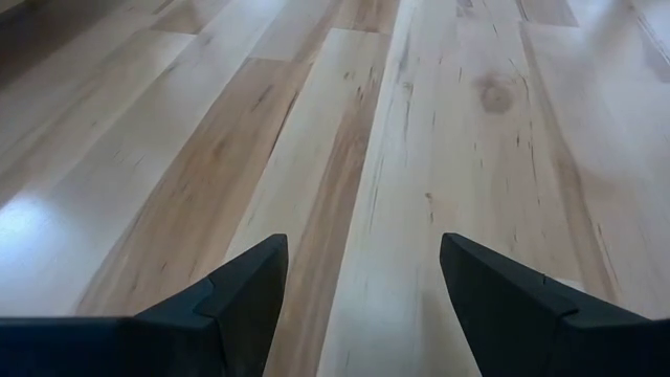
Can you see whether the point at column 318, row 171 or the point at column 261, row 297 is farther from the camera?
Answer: the point at column 318, row 171
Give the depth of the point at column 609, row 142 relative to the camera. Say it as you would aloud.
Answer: seventeen centimetres
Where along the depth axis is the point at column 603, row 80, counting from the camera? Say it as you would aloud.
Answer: twenty centimetres
